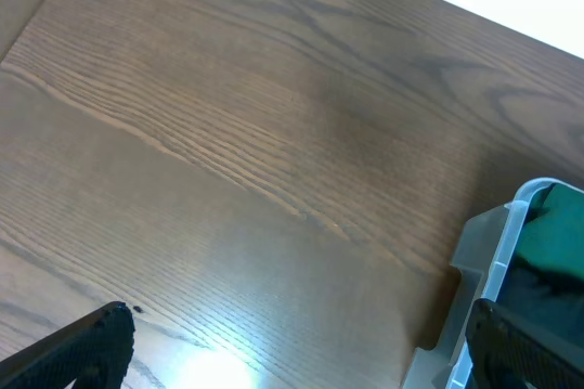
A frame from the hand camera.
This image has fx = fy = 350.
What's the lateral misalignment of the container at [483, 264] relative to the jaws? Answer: Best guess: 171 millimeters to the right.
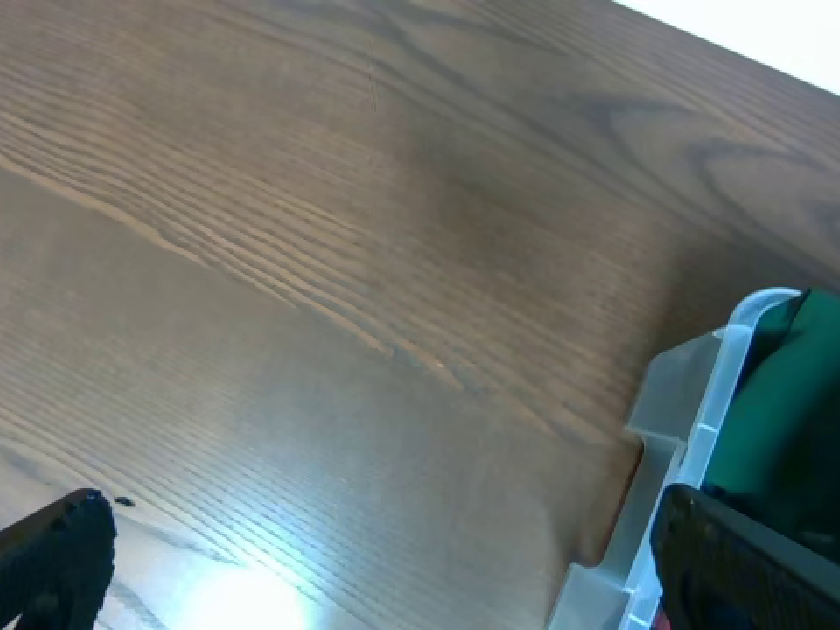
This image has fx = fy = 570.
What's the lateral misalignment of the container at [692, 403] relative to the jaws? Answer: Best guess: 178 millimeters to the right.
